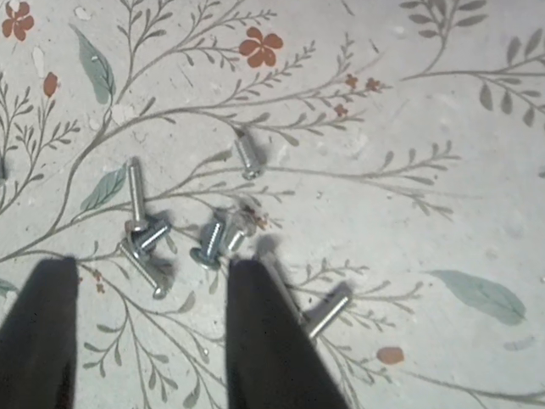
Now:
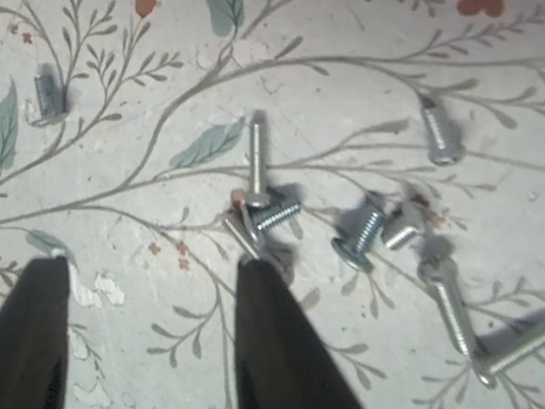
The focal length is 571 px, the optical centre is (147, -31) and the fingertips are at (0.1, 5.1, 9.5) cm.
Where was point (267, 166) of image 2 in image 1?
[145, 199]
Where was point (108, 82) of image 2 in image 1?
[32, 150]
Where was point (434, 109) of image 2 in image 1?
[244, 138]
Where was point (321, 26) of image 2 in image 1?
[166, 88]
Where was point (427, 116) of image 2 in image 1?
[239, 144]
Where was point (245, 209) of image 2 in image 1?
[131, 234]
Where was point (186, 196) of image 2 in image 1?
[95, 232]
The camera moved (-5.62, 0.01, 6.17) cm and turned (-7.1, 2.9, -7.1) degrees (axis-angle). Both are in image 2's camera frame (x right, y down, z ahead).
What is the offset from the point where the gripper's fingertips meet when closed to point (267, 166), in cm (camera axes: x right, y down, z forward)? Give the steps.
Same point in image 1: (145, 199)
Lens distortion: small
Without the rotation = (145, 199) rotated by (7.1, -2.9, 7.1) degrees = (94, 117)
Shift in x = 94 - 267 = -173 px
Pixels from centre = 94 - 147 = -53 px
Depth = (focal length * move right - pixels from centre * move ahead) / shift = (571 * (-5.62) - (-53) * 6.17) / (-173) = (-3209.02 - (-327.01)) / (-173) = -2882.01 / (-173) = 16.7 cm
Right of the camera ≈ 3.5 cm
Down from the camera ≈ 5.3 cm
Offset = (right, down, depth) - fingertips = (3.5, 5.3, 16.7) - (0.1, 5.1, 9.5) = (3.4, 0.2, 7.2) cm
Between the fingers? no
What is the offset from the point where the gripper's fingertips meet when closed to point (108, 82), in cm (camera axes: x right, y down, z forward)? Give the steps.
Same point in image 1: (32, 150)
Lens distortion: small
Without the rotation = (32, 150) rotated by (7.1, -2.9, 7.1) degrees = (-11, 60)
Shift in x = -11 - 108 = -119 px
Pixels from centre = -11 - 147 = -158 px
Depth = (focal length * move right - pixels from centre * move ahead) / shift = (571 * (-5.62) - (-158) * 6.17) / (-119) = (-3209.02 - (-974.86)) / (-119) = -2234.16 / (-119) = 18.8 cm
Right of the camera ≈ -1.3 cm
Down from the camera ≈ 3.5 cm
Offset = (right, down, depth) - fingertips = (-1.3, 3.5, 18.8) - (0.1, 5.1, 9.5) = (-1.4, -1.6, 9.3) cm
Between the fingers? no
